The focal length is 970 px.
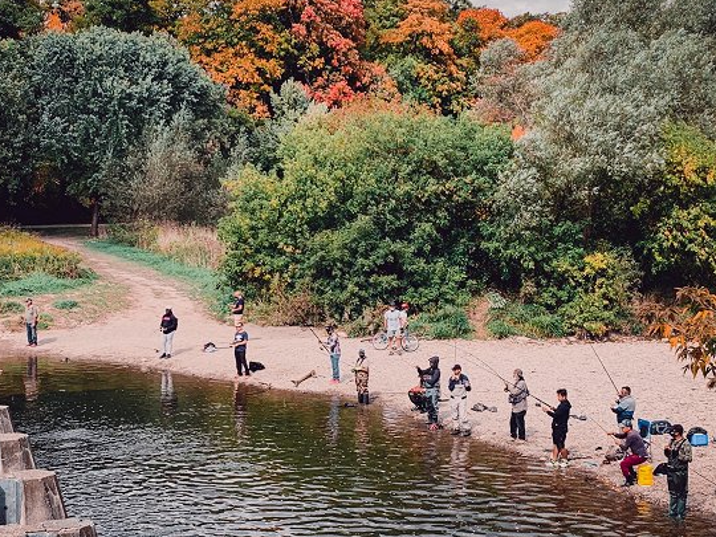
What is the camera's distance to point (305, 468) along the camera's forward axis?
830 inches

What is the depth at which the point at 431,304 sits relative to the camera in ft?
120

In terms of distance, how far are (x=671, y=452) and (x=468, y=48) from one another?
56748 mm

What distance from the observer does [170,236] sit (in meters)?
50.4

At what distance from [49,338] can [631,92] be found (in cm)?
2355

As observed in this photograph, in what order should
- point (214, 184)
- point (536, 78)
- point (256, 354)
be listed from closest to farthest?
point (256, 354) → point (536, 78) → point (214, 184)

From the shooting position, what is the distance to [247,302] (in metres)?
38.6

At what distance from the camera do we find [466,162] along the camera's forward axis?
3681 cm

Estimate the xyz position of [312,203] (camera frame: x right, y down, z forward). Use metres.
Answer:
(-1.75, -2.48, 37.01)

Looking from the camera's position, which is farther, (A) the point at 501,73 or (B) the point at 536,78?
(A) the point at 501,73

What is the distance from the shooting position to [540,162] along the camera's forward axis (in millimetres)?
35875

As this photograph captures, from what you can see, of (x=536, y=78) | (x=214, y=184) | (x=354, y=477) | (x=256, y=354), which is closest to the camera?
(x=354, y=477)

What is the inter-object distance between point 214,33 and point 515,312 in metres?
34.3

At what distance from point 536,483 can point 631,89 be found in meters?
21.7

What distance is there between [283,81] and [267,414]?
40.1 meters

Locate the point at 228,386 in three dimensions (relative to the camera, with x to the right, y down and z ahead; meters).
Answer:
(-3.98, 3.63, 29.70)

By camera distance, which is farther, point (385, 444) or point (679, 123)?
point (679, 123)

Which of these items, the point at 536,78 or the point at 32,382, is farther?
the point at 536,78

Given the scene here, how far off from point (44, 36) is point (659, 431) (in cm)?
4439

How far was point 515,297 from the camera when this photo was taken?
123 ft

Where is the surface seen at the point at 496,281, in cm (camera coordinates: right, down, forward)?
(542, 52, 3823)

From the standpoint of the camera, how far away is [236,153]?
56634 millimetres

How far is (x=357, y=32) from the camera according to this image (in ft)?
213
